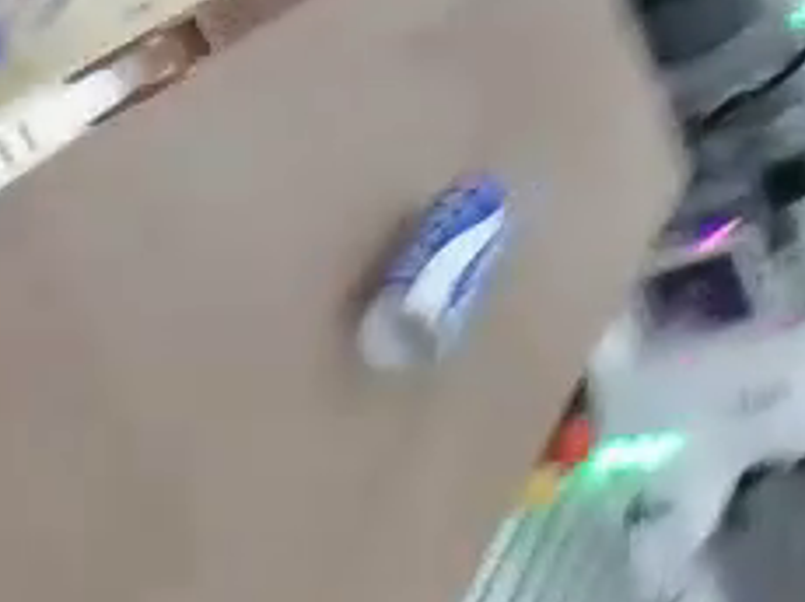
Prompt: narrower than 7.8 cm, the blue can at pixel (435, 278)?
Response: Yes

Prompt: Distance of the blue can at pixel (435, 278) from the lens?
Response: 65.2 cm or so.

